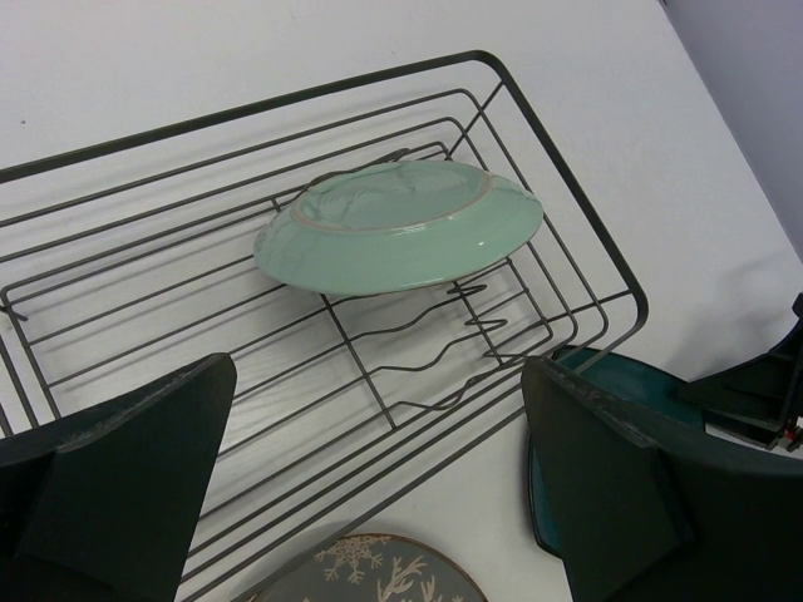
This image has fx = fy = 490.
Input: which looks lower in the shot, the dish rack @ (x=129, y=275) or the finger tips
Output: the finger tips
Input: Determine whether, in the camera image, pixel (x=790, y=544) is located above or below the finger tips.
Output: below
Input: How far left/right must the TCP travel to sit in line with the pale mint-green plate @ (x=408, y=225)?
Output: 1.1cm right
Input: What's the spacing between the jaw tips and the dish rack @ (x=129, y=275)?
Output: 28.7cm
